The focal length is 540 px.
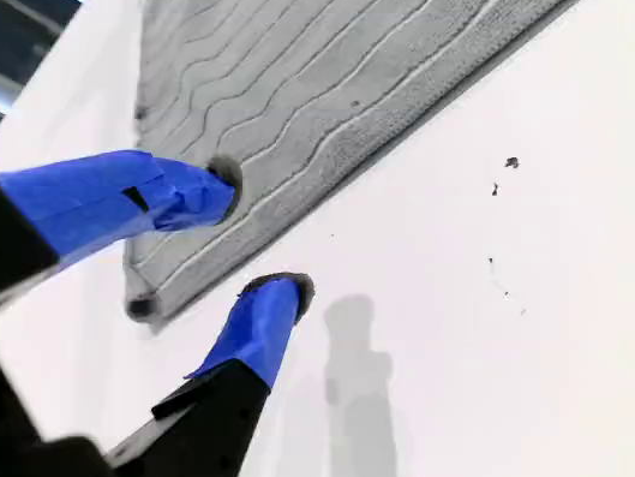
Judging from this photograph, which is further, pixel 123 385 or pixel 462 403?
pixel 123 385

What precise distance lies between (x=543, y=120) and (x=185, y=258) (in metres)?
0.15

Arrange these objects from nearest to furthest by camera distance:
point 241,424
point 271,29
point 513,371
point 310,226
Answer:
point 241,424 → point 513,371 → point 310,226 → point 271,29

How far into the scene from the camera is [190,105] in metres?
0.27

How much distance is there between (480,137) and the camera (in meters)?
0.15

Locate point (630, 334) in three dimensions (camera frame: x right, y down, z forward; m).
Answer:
(0.062, 0.019, 0.106)

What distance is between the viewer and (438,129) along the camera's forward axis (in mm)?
158

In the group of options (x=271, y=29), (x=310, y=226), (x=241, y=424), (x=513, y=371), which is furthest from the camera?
(x=271, y=29)

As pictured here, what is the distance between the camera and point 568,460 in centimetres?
10.6

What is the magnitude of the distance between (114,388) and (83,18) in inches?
14.26

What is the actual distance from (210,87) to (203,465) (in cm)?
21.4

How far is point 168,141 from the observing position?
0.28 m

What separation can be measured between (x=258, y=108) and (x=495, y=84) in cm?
10.8

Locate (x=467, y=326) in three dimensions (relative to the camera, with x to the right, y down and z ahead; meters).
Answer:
(0.036, 0.021, 0.131)

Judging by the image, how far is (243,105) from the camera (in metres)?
0.24

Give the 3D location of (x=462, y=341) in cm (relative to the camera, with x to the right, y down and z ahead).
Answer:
(3.5, 2.5, 13.0)

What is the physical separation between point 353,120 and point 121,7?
11.93 inches

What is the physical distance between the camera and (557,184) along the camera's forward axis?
12.6 centimetres

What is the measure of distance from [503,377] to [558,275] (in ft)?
0.08

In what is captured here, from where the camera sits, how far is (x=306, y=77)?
21.1 centimetres

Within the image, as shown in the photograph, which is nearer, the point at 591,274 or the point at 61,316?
the point at 591,274

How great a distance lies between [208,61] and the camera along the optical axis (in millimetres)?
276

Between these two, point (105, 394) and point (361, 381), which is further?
point (105, 394)
